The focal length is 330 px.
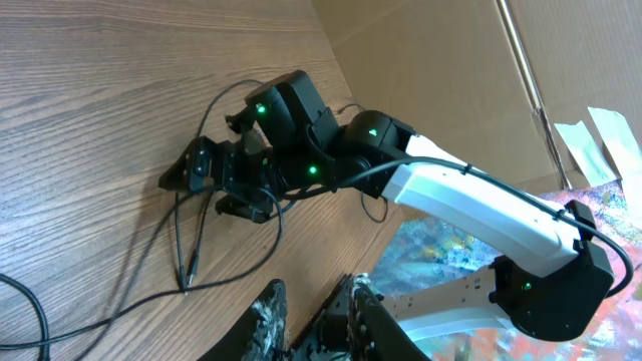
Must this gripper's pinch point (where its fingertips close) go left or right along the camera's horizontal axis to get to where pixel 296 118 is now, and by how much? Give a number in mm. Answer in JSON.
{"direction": "left", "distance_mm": 25}

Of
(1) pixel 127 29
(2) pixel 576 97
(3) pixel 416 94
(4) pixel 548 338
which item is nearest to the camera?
(4) pixel 548 338

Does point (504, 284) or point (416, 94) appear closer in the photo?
point (504, 284)

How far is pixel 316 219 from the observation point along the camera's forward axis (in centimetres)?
70.8

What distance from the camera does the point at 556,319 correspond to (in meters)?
0.32

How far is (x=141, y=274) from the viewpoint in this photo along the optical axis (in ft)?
1.35

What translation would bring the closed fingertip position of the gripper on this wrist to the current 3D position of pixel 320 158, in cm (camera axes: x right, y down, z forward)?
(-0.1, -5.6, 24.0)

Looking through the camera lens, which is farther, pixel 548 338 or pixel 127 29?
pixel 127 29

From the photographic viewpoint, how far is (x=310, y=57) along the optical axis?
0.87 metres

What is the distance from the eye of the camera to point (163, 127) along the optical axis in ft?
1.59

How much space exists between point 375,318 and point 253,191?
0.34 meters

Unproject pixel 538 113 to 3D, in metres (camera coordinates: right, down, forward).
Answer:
(0.521, -0.162, 0.779)

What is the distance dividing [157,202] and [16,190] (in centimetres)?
14.7

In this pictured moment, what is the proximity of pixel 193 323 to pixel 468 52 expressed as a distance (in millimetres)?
831

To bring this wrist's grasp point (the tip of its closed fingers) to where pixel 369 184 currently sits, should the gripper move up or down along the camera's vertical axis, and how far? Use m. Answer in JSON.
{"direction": "up", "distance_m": 0.031}

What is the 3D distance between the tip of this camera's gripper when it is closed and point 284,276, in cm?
52.1

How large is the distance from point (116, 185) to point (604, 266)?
0.54 meters

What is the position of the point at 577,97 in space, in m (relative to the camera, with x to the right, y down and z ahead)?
(0.579, -0.189, 0.732)

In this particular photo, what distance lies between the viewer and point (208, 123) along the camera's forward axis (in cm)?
55.1

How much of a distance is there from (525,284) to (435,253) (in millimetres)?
760

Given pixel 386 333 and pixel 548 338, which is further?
pixel 548 338

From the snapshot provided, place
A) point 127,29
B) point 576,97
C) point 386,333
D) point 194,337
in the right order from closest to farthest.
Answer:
point 386,333
point 194,337
point 127,29
point 576,97

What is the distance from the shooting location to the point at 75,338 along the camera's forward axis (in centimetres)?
34.4

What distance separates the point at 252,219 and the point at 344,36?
71.2 centimetres

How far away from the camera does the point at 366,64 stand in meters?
0.94

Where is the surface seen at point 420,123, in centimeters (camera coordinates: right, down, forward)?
(28.1, -16.2, 92.7)

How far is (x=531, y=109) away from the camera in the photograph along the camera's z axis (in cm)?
78.3
